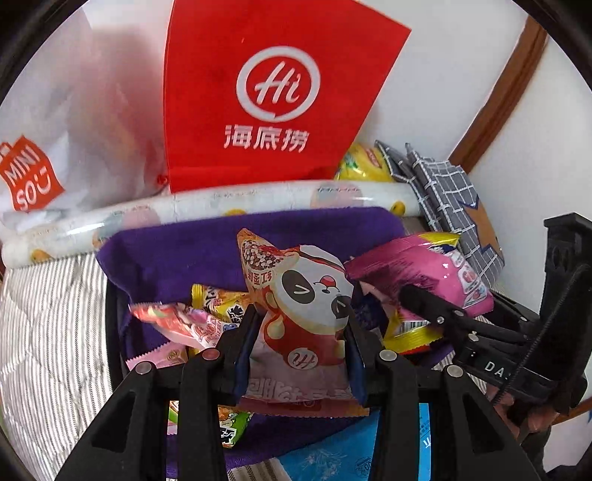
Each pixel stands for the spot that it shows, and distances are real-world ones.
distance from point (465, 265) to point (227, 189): 232 mm
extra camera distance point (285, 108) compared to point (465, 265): 70 mm
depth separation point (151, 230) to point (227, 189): 43 mm
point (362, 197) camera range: 295 mm
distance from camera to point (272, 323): 80 mm
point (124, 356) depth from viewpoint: 121 mm
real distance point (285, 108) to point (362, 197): 152 mm
